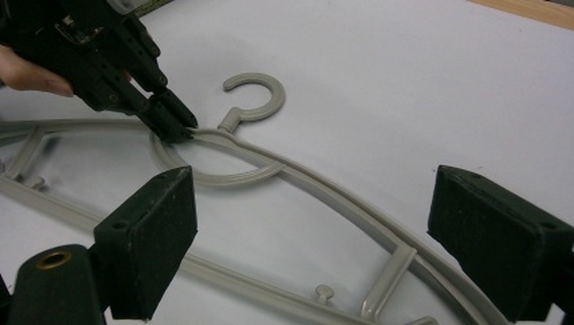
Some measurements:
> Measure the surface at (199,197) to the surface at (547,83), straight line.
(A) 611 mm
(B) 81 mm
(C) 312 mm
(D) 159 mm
C
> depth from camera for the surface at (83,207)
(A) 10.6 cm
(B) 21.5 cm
B
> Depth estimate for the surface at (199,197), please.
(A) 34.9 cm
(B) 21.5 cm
B
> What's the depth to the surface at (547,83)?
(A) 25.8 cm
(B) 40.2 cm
A
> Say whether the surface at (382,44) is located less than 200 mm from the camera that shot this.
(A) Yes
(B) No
B
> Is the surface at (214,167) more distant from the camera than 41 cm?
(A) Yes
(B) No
B
